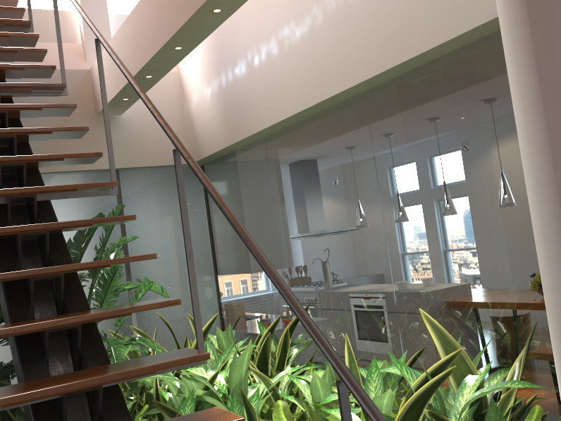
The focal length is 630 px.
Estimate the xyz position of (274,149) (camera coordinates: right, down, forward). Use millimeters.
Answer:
(-42, -433, 4409)

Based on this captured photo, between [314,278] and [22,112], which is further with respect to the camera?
[314,278]

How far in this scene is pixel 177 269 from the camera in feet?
17.5

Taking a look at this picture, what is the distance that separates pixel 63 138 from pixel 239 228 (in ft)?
5.89

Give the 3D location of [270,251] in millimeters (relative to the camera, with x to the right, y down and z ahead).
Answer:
(-75, 300, 4599)

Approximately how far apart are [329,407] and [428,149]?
1317 mm

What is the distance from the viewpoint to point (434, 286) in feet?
10.3

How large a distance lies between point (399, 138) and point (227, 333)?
1991mm

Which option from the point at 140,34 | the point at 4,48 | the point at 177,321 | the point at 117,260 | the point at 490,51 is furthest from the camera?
the point at 177,321

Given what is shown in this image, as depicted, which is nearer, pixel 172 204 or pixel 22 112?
pixel 22 112

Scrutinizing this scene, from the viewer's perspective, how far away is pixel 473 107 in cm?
282

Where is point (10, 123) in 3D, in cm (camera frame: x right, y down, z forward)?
(-138, -45, 319)

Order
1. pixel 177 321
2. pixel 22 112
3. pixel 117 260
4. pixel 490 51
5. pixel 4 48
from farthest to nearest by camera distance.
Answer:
1. pixel 177 321
2. pixel 4 48
3. pixel 22 112
4. pixel 490 51
5. pixel 117 260

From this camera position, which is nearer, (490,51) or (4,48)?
(490,51)

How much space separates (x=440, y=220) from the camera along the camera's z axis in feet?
10.1

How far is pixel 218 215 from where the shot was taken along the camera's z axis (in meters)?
5.35

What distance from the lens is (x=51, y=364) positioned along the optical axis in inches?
81.8

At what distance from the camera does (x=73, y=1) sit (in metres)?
3.08

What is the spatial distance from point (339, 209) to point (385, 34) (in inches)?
44.7

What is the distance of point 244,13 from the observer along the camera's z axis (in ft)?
14.1

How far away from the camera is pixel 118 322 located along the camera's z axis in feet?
12.4

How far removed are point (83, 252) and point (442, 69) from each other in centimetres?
237

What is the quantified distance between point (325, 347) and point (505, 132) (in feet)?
5.53
